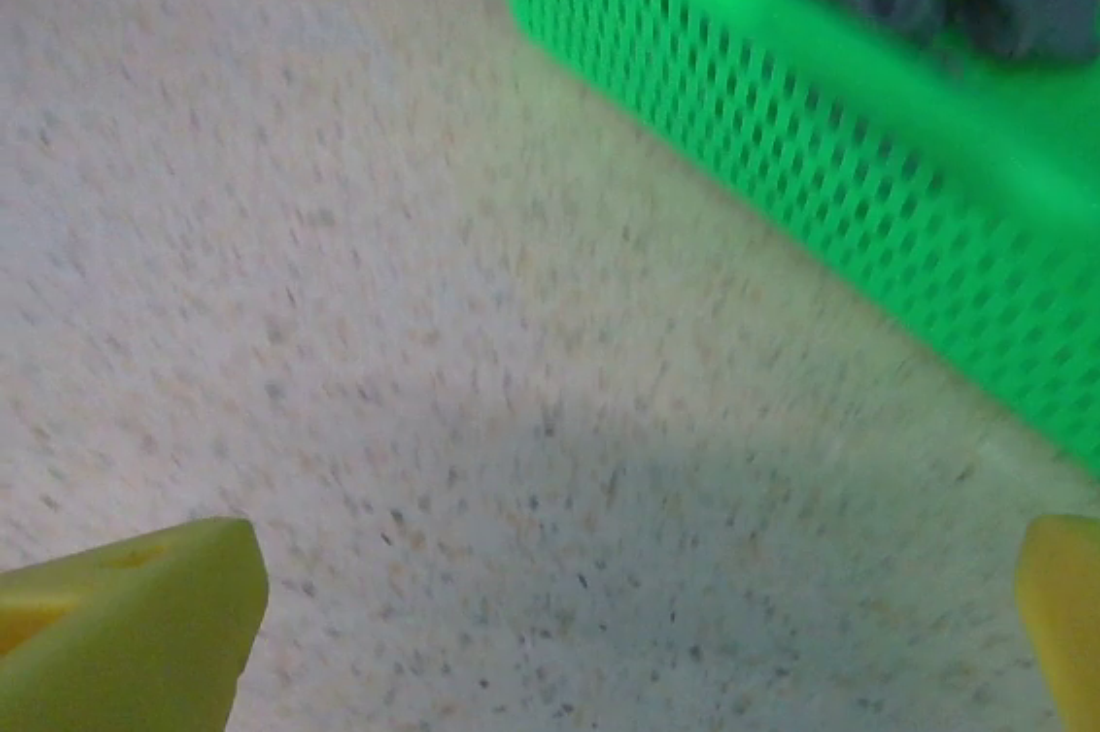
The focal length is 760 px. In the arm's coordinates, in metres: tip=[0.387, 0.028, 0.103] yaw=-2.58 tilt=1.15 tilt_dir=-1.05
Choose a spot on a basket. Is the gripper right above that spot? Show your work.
Basket: at (1042, 218)
Going straight down, the gripper lands at: (598, 704)
Error right in the picture ~ 0.073 m
Error up in the picture ~ 0.062 m
Picture right, in the arm's axes = (cos(yaw), sin(yaw)) = (cos(-2.58), sin(-2.58)) = (-0.846, -0.533)
Picture up, in the arm's axes = (-sin(yaw), cos(yaw)) = (0.533, -0.846)
Move = error right * picture right + error up * picture up = 0.073 * (-0.846, -0.533) + 0.062 * (0.533, -0.846) = (-0.029, -0.091) m
Goal = tip + move = (0.387, 0.028) + (-0.029, -0.091) = (0.358, -0.063) m
Distance to move = sqrt((-0.029)**2 + (-0.091)**2) = 0.096 m
Lined up (within 0.02 m)? 0.096 >= 0.02, so no
